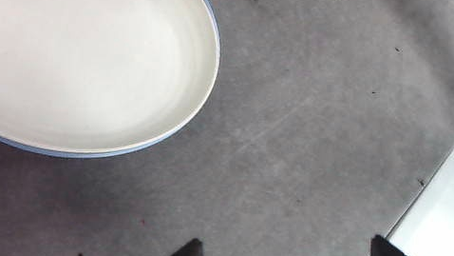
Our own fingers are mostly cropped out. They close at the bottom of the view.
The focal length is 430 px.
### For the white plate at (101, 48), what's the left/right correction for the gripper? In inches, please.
Probably 5.2 inches left.

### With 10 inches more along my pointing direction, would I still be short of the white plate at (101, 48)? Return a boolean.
False

